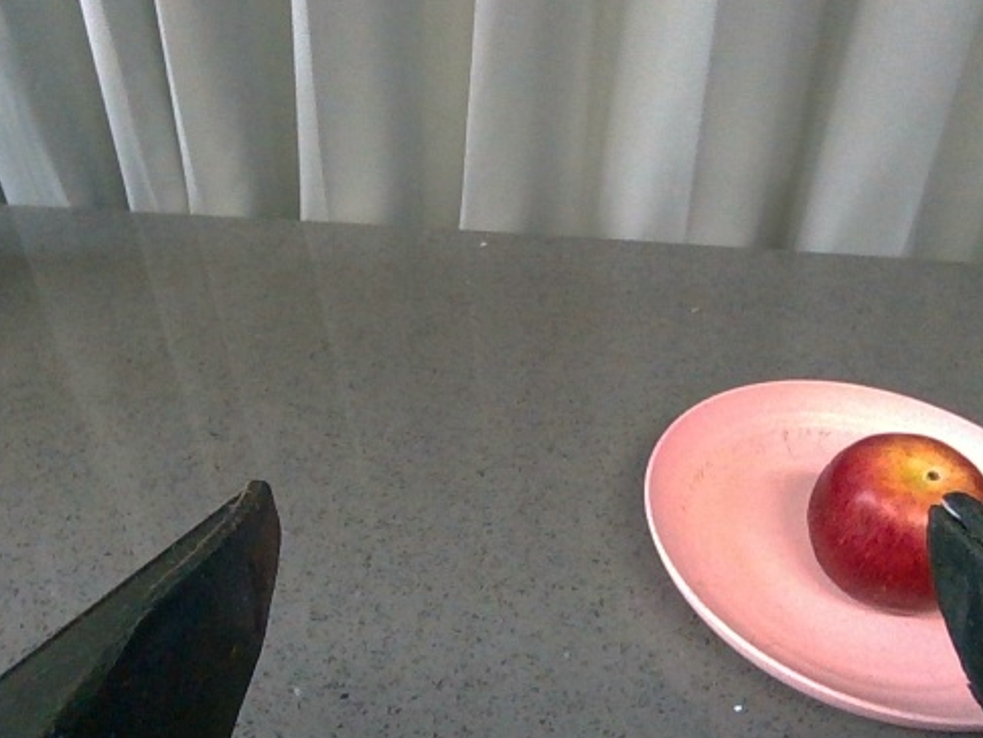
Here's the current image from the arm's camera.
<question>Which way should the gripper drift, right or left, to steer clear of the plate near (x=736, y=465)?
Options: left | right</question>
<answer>left</answer>
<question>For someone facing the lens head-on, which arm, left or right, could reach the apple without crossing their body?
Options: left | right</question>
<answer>left</answer>
